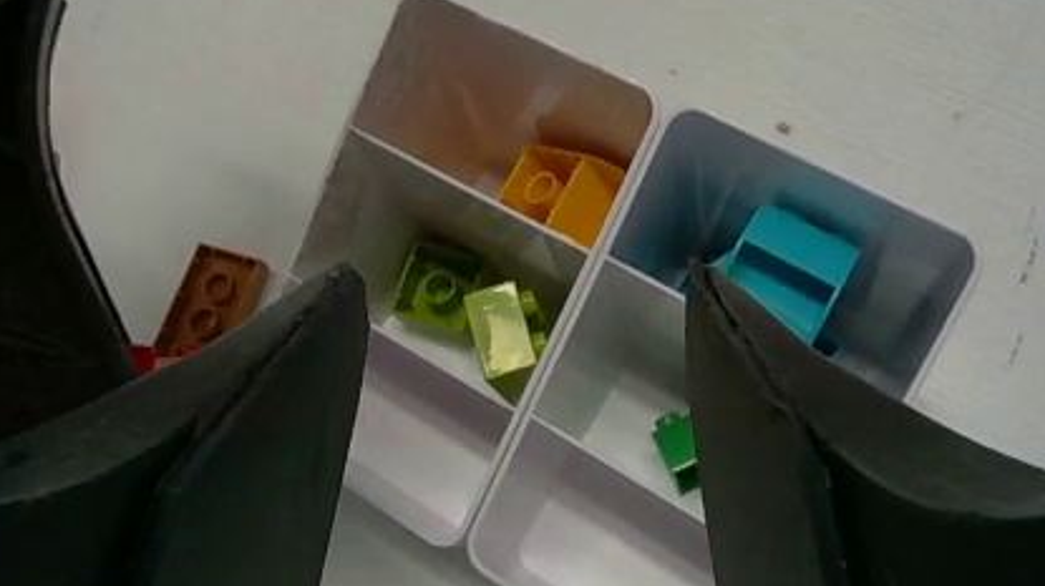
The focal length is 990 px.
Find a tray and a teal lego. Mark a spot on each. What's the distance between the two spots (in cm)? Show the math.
Tray: pixel (628, 531), depth ≈ 36.9 cm
Teal lego: pixel (796, 262), depth ≈ 28.1 cm
Offset across the image ≈ 11.6 cm
Depth offset = 36.9 - 28.1 = 8.8 cm
Distance = √(offset across the image² + depth offset²) = √(11.6² + 8.8²) = 14.6 cm
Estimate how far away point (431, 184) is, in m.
0.328
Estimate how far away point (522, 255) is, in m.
0.347
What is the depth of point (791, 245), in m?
0.284
